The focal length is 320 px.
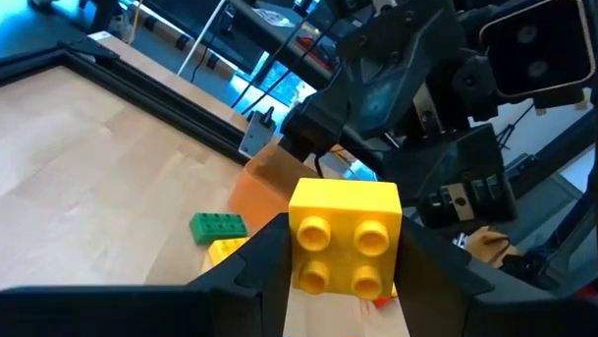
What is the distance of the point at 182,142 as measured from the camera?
49.3 centimetres

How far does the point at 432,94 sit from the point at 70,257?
0.32 m

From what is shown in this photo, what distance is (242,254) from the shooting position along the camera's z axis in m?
0.07

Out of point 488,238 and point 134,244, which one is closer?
point 134,244

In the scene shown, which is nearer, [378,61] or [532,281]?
[378,61]

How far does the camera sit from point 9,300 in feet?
0.12

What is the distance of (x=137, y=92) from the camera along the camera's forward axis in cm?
48.9

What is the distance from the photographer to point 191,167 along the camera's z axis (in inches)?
18.25

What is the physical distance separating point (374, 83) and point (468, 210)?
0.11 m

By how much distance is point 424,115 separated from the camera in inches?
7.00

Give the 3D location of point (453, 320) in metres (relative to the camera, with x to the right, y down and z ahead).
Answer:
(0.031, 0.031, 0.063)

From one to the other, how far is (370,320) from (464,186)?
1.079 ft

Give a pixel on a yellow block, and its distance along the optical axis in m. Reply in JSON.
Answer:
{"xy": [343, 238], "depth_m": 0.092}

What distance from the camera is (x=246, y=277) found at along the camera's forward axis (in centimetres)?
6.3

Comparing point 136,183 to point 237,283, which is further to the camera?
point 136,183

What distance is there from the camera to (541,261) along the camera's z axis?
67.6cm

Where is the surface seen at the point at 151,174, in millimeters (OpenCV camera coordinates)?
(-189, 8, 407)

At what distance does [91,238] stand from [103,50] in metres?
0.35
